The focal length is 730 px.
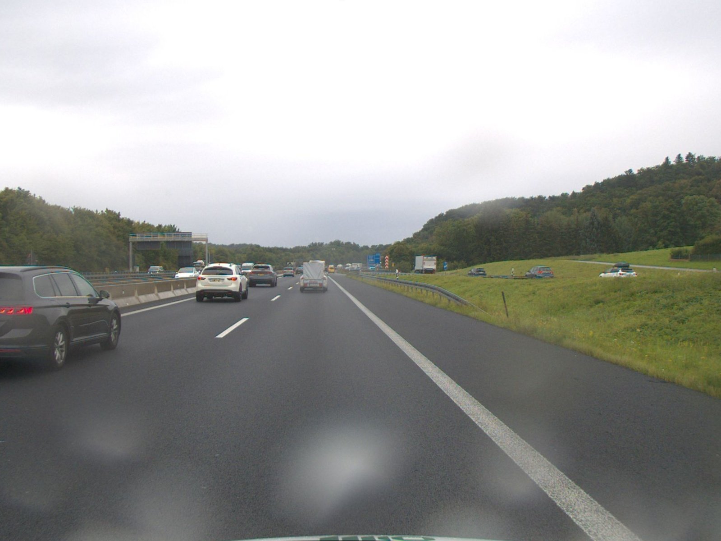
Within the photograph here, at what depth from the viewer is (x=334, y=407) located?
7979 mm

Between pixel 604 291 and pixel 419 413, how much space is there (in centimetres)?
2076

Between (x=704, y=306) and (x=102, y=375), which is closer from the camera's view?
(x=102, y=375)

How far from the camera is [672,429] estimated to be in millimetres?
7251

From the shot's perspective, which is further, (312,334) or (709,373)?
(312,334)

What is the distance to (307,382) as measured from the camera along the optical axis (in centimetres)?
980

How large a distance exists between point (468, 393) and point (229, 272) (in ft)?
75.7

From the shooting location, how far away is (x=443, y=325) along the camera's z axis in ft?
65.5

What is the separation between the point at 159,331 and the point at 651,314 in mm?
13555

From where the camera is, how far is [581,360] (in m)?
12.5

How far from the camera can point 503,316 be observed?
70.6 feet

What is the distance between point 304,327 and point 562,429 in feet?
39.3

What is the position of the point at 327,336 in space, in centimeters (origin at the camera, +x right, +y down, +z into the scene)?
(-74, 141, 1616)

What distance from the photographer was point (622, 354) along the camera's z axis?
12964 millimetres

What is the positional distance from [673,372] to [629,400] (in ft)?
8.21

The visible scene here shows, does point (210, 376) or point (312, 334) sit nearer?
point (210, 376)

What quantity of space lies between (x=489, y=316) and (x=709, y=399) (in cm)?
1349

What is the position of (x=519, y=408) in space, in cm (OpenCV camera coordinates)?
(176, 145, 812)

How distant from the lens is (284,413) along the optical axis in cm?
778

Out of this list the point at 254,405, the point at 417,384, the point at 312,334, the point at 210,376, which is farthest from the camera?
the point at 312,334

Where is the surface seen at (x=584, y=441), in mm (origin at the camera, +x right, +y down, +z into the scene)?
(1992, 1450, 6555)

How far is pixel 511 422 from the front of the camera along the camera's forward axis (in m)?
7.38

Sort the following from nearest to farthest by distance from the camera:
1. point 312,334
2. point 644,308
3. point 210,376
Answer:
point 210,376 < point 312,334 < point 644,308
